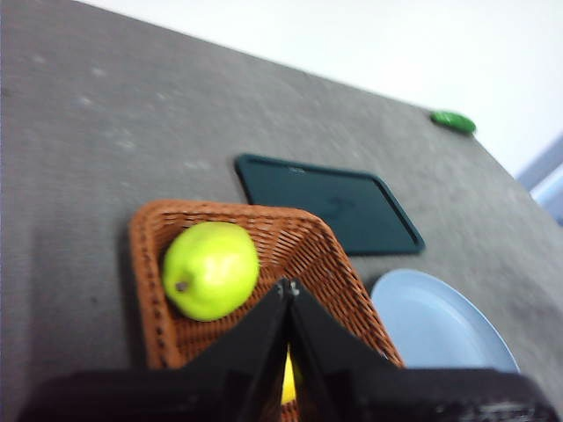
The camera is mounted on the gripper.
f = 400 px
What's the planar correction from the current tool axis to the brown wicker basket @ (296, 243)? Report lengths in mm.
right by 8 millimeters, down by 101 millimeters
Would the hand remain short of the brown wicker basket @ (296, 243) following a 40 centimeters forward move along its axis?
no
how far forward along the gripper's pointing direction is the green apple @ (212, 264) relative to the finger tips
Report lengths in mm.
134 millimeters
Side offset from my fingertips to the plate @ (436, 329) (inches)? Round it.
right by 7 inches
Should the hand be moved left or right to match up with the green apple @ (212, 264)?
left
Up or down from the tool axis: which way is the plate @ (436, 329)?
down
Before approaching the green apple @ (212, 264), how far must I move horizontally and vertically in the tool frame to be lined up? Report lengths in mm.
left by 53 millimeters, down by 61 millimeters
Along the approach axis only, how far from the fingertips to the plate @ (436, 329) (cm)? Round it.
28 centimeters
